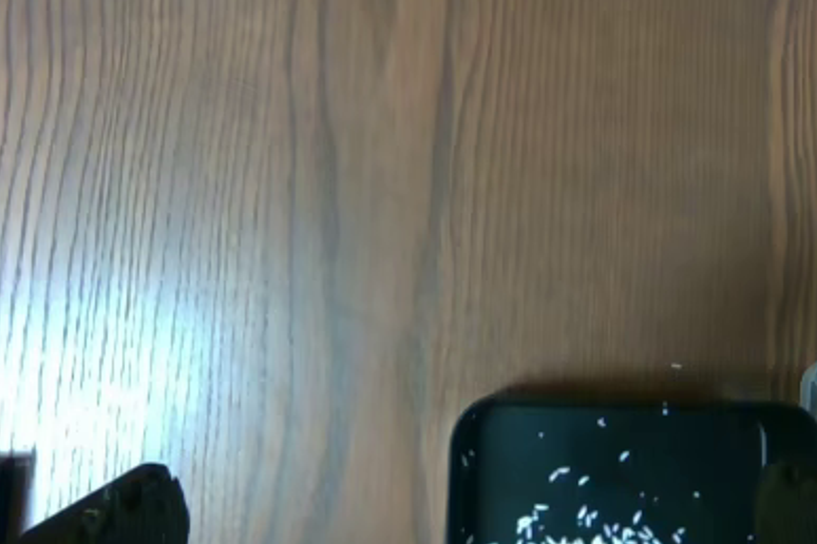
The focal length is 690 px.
How much more forward travel do the fingers need to be level with the black tray at (x=701, y=448)? Tell me briefly.
Answer:
Close to 21.6 cm.
do i go right to grab the black tray at (x=701, y=448)?
Answer:
Yes.
